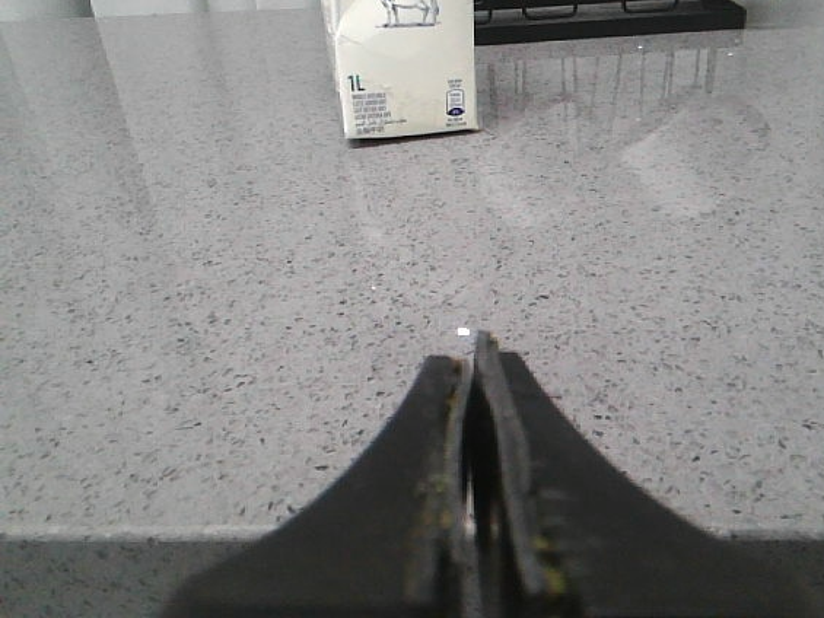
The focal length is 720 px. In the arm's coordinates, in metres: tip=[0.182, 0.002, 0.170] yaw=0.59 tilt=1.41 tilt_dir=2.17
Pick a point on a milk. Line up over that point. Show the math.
Milk: at (395, 44)
Going straight down, the gripper lands: below the image
Error right in the image: about -0.034 m
Error up in the image: about 0.285 m
Image right, in the arm's axes = (cos(yaw), sin(yaw)) = (cos(0.59), sin(0.59)) = (0.831, 0.556)
Image up, in the arm's axes = (-sin(yaw), cos(yaw)) = (-0.556, 0.831)
Move = error right * image right + error up * image up = -0.034 * (0.831, 0.556) + 0.285 * (-0.556, 0.831) = (-0.187, 0.218) m
Goal = tip + move = (0.182, 0.002) + (-0.187, 0.218) = (-0.005, 0.220) m
Distance to move = sqrt((-0.187)^2 + 0.218^2) = 0.287 m
Lined up to begin with (within 0.02 m)? 0.287 >= 0.02, so no
